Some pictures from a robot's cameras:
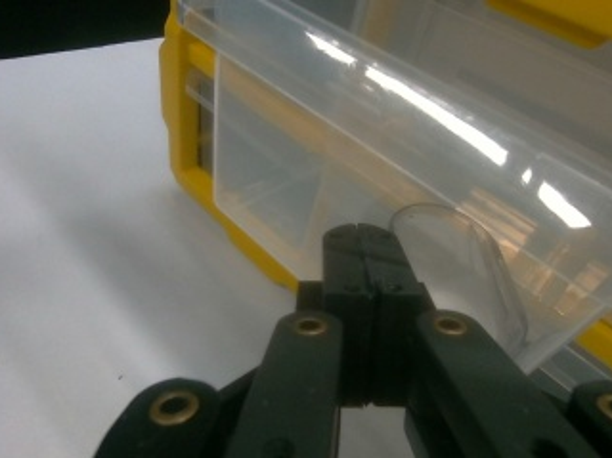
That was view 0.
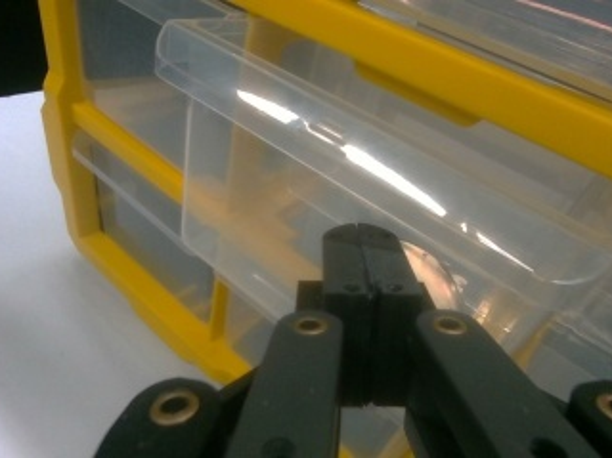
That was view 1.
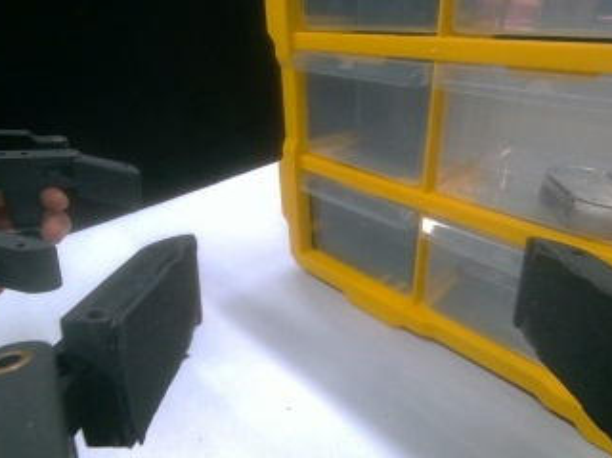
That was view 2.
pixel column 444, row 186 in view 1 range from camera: 9.0 centimetres
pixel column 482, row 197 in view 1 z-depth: 8.6 centimetres
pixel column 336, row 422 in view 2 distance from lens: 26.1 centimetres
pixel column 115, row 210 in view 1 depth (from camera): 26.6 centimetres
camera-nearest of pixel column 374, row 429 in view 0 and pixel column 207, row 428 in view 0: Pixel column 207, row 428 in view 0
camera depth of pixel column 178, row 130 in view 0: 29.3 centimetres
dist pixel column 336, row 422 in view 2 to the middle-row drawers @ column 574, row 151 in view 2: 20.8 centimetres
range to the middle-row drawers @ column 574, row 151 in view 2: 20.5 centimetres
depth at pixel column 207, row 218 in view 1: 18.8 centimetres
